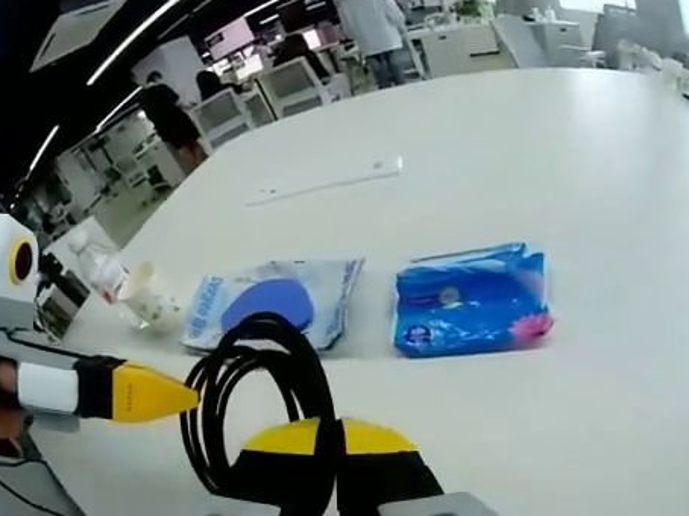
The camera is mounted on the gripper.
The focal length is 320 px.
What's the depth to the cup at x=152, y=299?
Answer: Roughly 34.1 cm
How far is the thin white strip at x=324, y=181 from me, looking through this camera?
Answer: Roughly 53.1 cm
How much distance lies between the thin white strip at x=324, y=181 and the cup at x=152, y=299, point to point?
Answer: Roughly 32.9 cm
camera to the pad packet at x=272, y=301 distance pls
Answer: Roughly 32.9 cm
